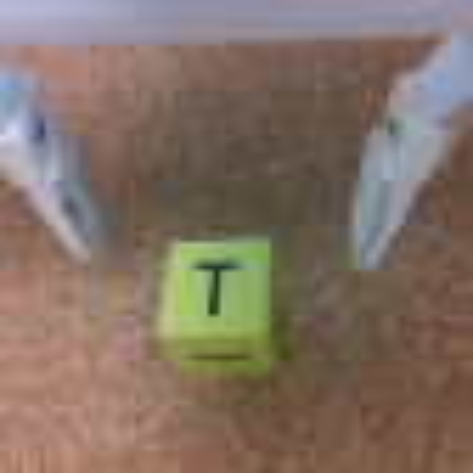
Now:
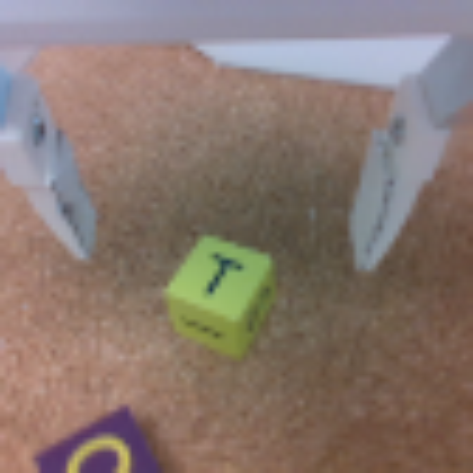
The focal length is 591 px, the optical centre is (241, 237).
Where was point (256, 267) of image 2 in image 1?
[256, 256]
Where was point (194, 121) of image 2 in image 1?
[87, 111]
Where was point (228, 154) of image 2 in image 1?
[146, 136]
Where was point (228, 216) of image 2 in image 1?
[180, 208]
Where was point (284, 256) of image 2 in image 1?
[266, 228]
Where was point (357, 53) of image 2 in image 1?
out of view
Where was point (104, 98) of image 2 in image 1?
out of view
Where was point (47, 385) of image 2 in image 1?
out of view
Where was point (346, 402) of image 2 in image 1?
[419, 371]
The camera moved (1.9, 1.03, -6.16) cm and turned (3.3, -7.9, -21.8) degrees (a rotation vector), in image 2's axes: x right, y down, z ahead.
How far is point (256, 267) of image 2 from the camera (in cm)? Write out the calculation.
Match in image 1: (256, 256)
Lens distortion: small
With the camera's turn undone = (256, 256) rotated by (-3.3, 7.9, 21.8) degrees = (322, 310)
Shift in x = 322 − 256 = 66 px
Pixels from centre = 322 − 241 = 81 px
Depth = (focal length × move right − pixels from centre × move ahead) / shift = (591 × 1.9 − 81 × (-6.16)) / 66 = (1122.9 − (-498.96)) / 66 = 1621.86 / 66 = 24.6 cm
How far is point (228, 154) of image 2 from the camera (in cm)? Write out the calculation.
Match in image 1: (146, 136)
Lens distortion: small
With the camera's turn undone = (146, 136) rotated by (-3.3, 7.9, 21.8) degrees = (264, 158)
Shift in x = 264 − 228 = 36 px
Pixels from centre = 264 − 241 = 23 px
Depth = (focal length × move right − pixels from centre × move ahead) / shift = (591 × 1.9 − 23 × (-6.16)) / 36 = (1122.9 − (-141.68)) / 36 = 1264.58 / 36 = 35.1 cm
